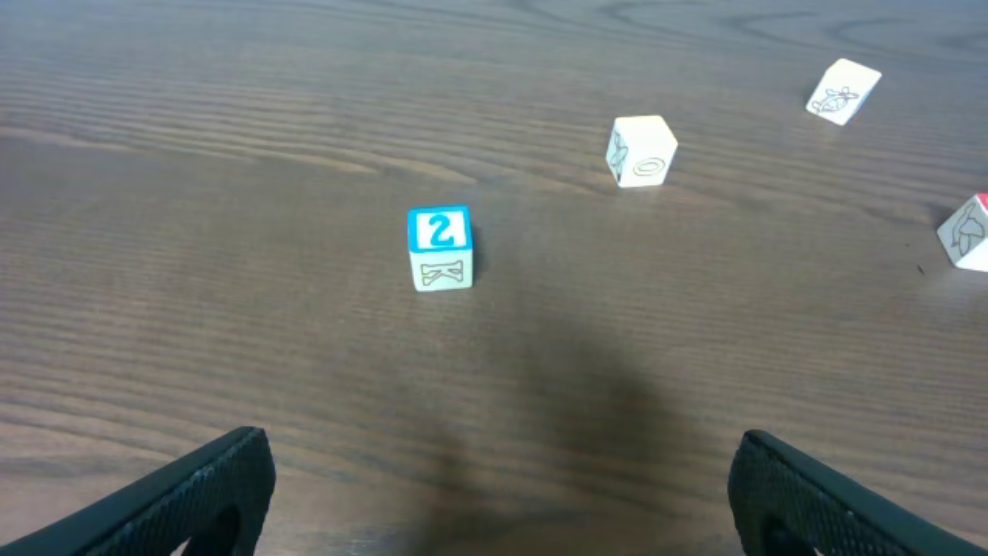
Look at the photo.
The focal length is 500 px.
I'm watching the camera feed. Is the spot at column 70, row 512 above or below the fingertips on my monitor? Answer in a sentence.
In the camera image, the spot at column 70, row 512 is below the fingertips.
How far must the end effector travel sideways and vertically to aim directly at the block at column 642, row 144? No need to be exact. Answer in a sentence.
Shift it 0.08 m to the right and 0.01 m up.
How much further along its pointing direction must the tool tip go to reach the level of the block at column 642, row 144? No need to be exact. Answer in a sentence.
The block at column 642, row 144 is 0.22 m ahead.
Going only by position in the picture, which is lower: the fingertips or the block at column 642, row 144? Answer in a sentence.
The fingertips are lower in the picture.
